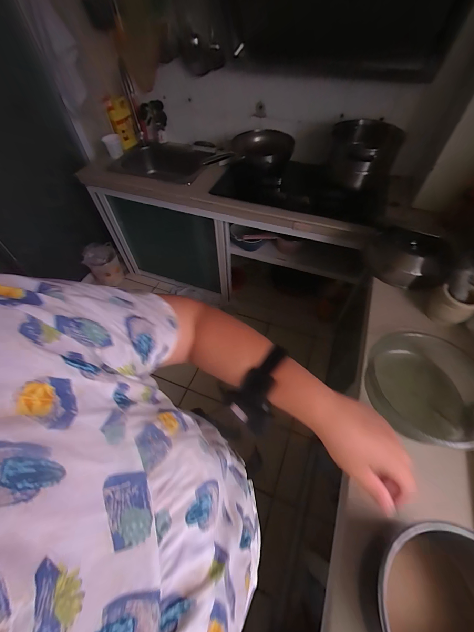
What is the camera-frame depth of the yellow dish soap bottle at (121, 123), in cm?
133.9
